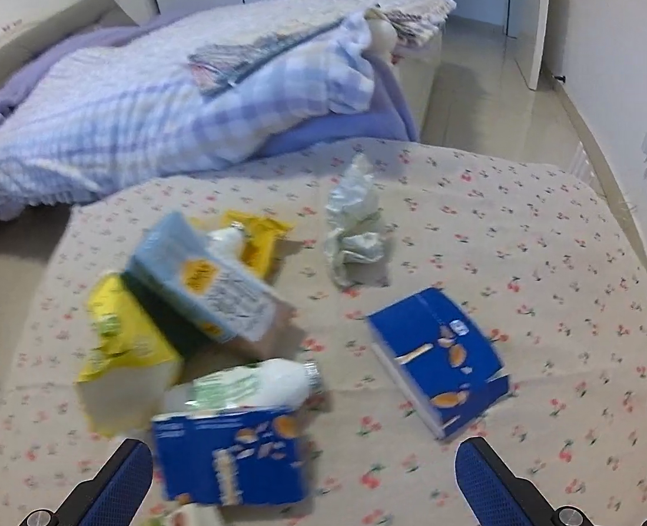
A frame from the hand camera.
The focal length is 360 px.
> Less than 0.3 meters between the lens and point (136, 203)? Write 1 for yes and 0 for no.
0
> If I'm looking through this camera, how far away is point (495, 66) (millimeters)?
1846
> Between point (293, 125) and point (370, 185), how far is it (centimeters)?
16.8
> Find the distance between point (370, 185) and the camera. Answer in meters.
0.305
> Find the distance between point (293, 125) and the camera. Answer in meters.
0.417
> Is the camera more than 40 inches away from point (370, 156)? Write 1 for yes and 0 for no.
0
